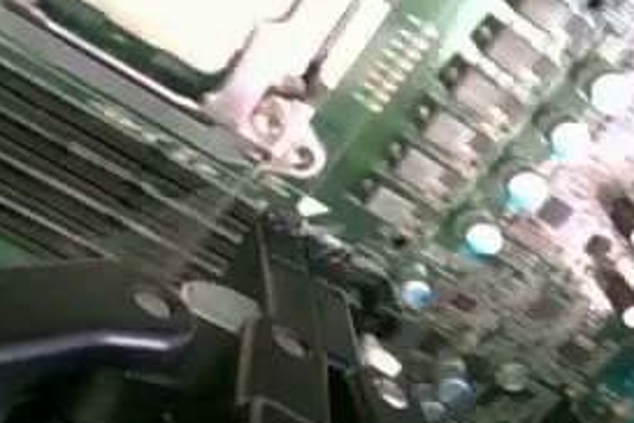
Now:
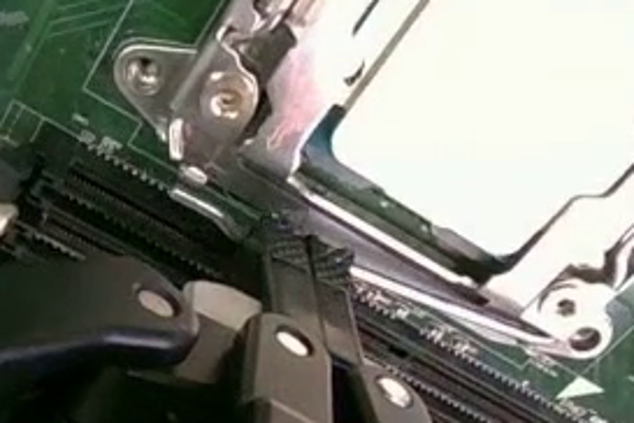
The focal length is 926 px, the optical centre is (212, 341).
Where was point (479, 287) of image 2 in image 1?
[202, 107]
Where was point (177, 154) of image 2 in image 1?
out of view
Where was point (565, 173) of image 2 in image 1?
[248, 0]
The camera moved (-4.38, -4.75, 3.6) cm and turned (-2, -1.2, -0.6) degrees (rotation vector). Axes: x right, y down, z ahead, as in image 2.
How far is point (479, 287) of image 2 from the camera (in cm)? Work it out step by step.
Match in image 1: (202, 107)
Lens distortion: small
With the camera's turn undone = (202, 107) rotated by (2, 1.2, 0.6) degrees = (224, 72)
Disparity in x = 224 - 479 = -255 px
Pixels from centre = 224 - 212 = 12 px
Depth = (focal length · move right - pixels from centre · move ahead) / disparity = (926 · (-4.38) - 12 · 3.6) / (-255) = (-4055.88 - 43.2) / (-255) = -4099.08 / (-255) = 16.1 cm
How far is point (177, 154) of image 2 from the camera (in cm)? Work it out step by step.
Match in image 1: out of view, so can't triangulate
Depth ≈ 14.6 cm
